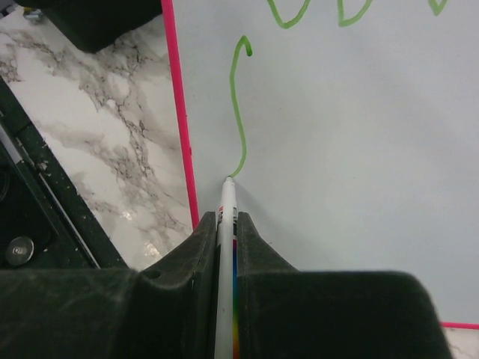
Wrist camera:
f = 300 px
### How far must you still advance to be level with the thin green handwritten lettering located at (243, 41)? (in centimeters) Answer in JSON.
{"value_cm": 6.6}

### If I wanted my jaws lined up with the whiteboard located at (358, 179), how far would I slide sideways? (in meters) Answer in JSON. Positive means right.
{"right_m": 0.077}

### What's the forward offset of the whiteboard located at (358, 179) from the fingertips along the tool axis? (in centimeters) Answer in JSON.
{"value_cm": 3.4}

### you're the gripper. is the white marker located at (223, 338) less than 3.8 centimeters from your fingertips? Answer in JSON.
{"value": false}

